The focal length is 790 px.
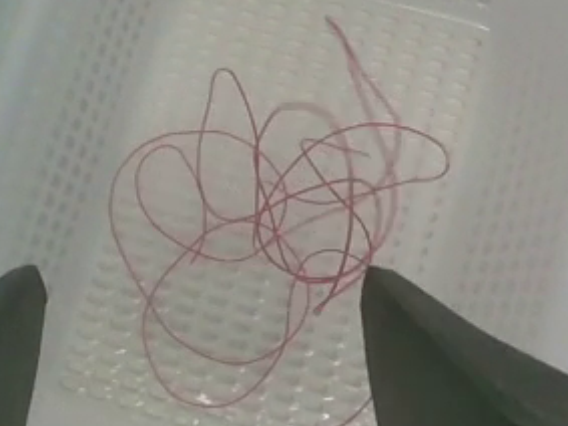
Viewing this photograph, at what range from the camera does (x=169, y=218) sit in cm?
43.2

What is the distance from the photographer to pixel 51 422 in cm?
41.2

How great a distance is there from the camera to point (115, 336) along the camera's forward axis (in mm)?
418

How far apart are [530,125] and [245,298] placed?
17.0 centimetres

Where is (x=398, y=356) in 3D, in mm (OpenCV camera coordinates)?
(18, 23, 127)

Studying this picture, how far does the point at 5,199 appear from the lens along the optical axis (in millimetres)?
348

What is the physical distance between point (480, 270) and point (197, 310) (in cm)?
14.8

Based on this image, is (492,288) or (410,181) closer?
(492,288)

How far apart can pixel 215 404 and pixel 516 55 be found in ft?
0.807

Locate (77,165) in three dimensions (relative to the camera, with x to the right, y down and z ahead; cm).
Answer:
(-10.9, -2.5, 40.3)

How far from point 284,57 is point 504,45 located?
121 millimetres

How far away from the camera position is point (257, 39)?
0.455 m

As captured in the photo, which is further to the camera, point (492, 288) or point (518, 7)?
point (518, 7)

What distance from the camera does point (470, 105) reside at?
0.450 meters

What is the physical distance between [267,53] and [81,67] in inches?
4.58

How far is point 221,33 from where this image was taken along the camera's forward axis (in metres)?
0.455

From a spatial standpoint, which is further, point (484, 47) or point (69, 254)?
point (484, 47)

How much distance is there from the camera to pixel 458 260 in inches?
16.70

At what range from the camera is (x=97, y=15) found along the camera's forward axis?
1.273ft

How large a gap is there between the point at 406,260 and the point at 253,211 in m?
0.086

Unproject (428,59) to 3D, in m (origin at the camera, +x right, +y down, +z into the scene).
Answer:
(0.081, -0.087, 0.455)
